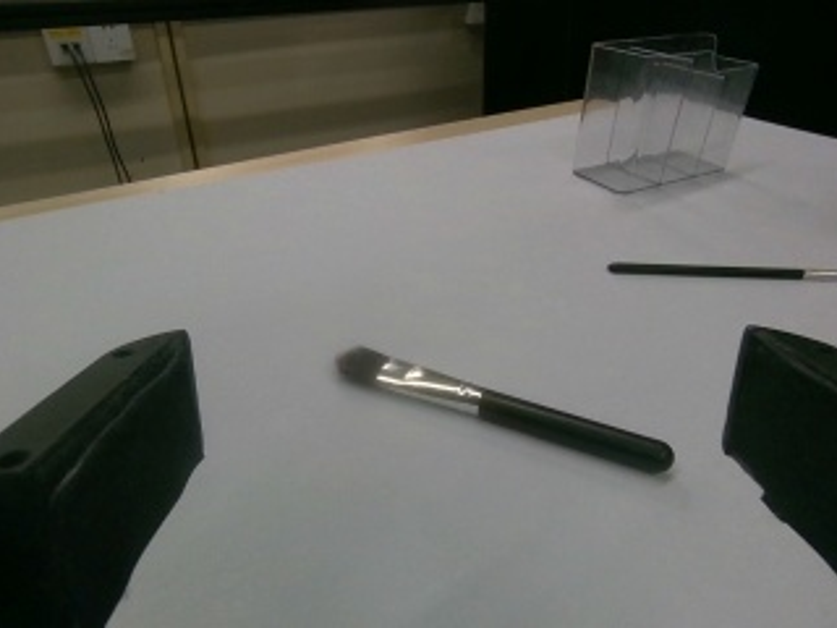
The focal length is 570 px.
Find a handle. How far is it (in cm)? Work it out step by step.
Pixel: (561, 427)
Edge pixels: (479, 404), (669, 460)
Apparent size = sqrt((669 - 479)**2 + (460 - 404)**2) = 198 px
Physical size ~ 7.4 cm
Depth = focal length * physical size / apparent size = 570 * 7.4 / 198 = 21.3 cm
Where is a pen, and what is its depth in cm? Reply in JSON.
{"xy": [623, 268], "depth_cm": 33.7}
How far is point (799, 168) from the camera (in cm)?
48.3
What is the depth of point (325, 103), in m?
1.615
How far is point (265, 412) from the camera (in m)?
0.241
